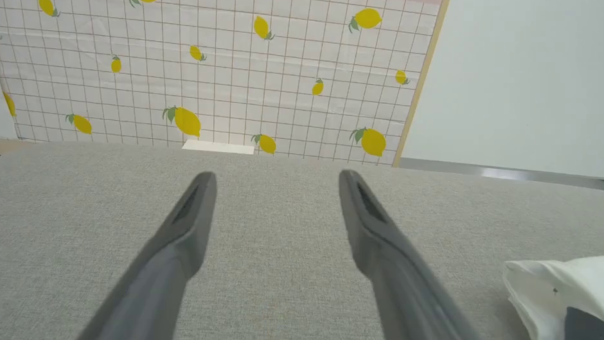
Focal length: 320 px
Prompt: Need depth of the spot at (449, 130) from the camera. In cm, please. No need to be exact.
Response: 122

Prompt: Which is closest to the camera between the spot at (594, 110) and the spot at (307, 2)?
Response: spot at (307, 2)

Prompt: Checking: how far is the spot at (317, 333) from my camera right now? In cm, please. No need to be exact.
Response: 24

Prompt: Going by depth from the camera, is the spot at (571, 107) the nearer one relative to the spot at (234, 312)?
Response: No

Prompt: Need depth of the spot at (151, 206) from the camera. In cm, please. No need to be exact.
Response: 33

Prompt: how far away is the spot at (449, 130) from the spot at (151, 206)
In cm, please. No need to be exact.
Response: 115

